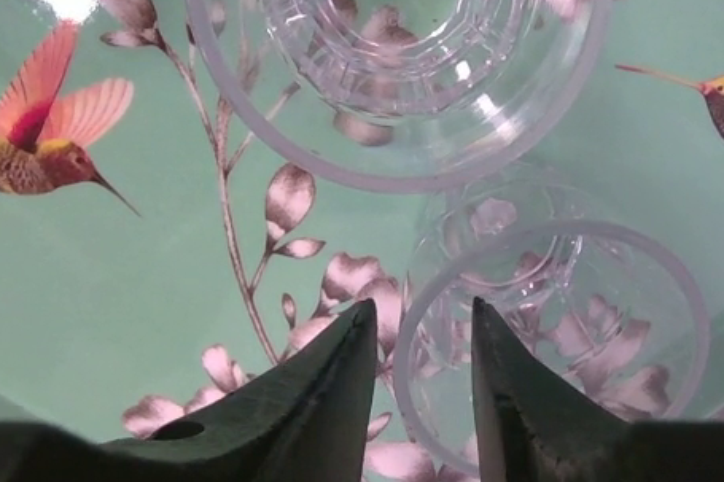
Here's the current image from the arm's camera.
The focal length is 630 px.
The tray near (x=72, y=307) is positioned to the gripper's left.
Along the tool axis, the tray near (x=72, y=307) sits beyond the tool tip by 2.2 cm.
